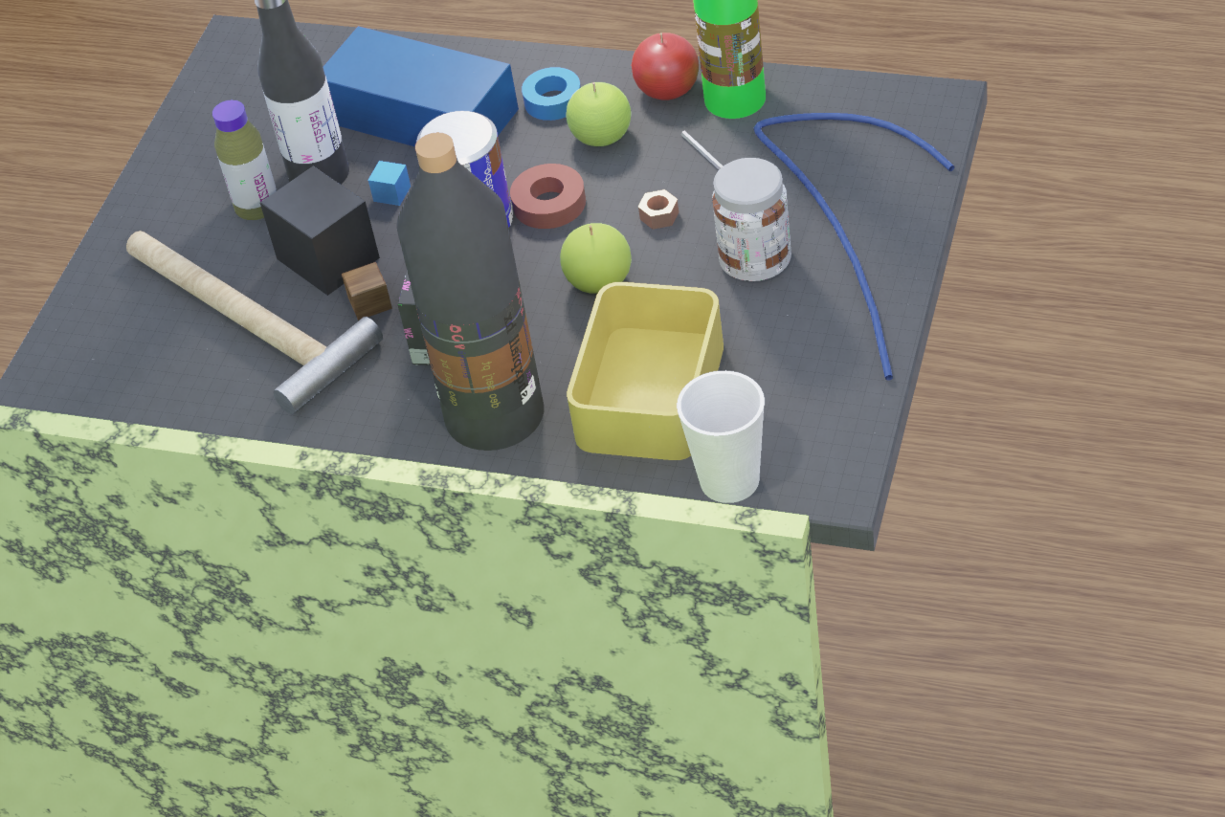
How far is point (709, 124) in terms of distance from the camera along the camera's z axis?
2.30m

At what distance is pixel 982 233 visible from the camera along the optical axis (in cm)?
335.1

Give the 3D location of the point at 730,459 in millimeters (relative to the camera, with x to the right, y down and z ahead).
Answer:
(96, 41, 1928)

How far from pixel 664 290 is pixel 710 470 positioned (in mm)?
206

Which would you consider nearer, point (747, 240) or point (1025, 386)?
point (747, 240)

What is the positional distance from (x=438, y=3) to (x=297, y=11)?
0.23m

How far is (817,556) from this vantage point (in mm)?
2997

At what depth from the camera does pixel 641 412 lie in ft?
6.50

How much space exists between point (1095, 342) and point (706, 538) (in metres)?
1.70

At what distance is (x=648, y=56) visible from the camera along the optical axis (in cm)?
229.3

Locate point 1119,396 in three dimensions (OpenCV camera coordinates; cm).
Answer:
(66.4, -1.6, 311.9)

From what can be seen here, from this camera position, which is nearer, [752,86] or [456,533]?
[456,533]

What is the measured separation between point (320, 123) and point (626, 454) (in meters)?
0.47

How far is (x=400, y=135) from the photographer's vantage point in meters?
2.33

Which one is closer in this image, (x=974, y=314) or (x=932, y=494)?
(x=932, y=494)

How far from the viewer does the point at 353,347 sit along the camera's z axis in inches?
83.48

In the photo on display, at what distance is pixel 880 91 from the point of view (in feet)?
7.56
